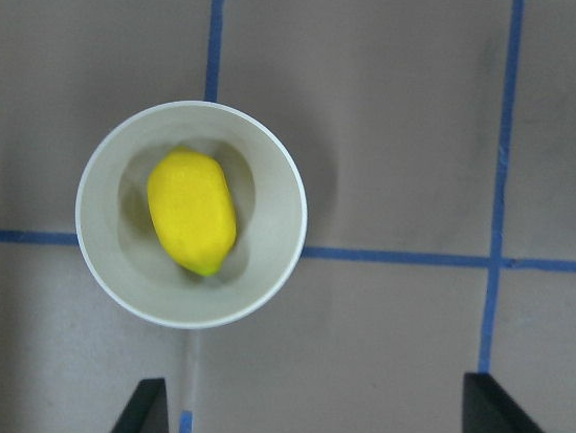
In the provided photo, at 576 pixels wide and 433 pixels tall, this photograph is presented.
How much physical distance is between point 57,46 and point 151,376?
0.27 m

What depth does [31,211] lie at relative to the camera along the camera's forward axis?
0.38 metres

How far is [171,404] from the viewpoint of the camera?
0.40 m

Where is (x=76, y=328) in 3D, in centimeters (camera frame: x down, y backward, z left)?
(8.9, -38.4, 16.8)

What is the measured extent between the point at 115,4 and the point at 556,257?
16.21 inches

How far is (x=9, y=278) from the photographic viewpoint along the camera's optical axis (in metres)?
0.38

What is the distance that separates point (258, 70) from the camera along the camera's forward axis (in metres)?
0.38

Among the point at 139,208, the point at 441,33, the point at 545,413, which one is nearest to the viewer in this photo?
the point at 139,208

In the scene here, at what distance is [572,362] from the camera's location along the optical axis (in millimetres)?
424

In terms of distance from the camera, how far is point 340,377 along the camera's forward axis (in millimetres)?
406

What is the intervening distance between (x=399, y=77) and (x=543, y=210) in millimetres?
164

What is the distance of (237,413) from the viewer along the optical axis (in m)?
0.40

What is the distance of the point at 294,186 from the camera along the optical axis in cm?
32.8

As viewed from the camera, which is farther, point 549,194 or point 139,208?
point 549,194

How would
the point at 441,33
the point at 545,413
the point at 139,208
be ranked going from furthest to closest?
the point at 545,413, the point at 441,33, the point at 139,208

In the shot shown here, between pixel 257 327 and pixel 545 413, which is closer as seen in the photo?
pixel 257 327

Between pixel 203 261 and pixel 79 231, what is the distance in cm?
8.4

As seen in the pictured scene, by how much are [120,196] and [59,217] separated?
0.206 feet

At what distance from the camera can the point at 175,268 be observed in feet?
1.23

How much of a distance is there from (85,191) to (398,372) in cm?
28.4

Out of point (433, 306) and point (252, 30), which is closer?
point (252, 30)

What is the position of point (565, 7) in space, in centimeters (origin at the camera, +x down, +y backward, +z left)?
(-17.1, -40.1, -22.7)

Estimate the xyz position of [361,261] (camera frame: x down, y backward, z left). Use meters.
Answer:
(0.037, -0.401, -0.060)
